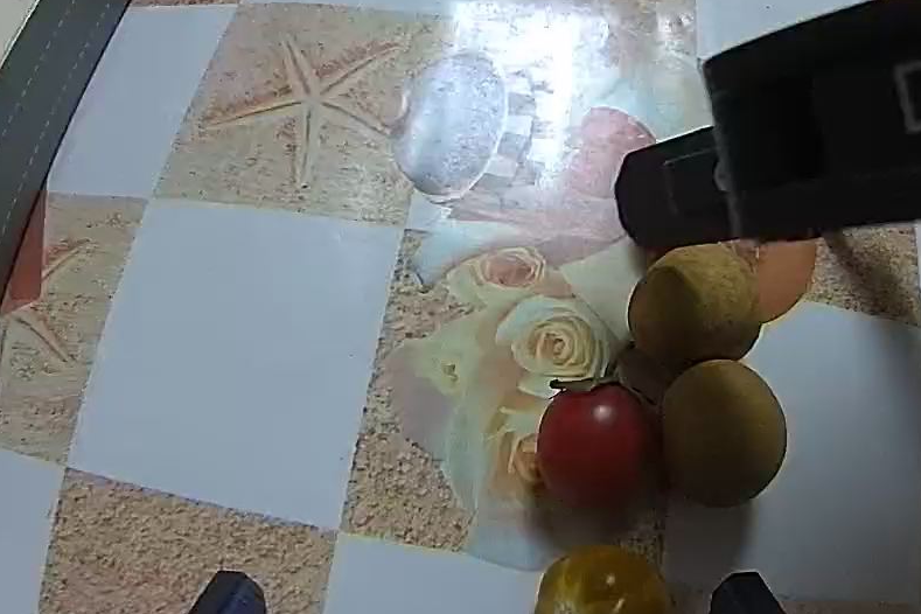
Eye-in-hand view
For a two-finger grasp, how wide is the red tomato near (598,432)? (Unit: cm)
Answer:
around 2.1 cm
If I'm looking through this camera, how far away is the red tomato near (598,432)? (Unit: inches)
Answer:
around 4.9 in
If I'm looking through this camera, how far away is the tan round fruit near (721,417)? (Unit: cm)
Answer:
around 12.2 cm
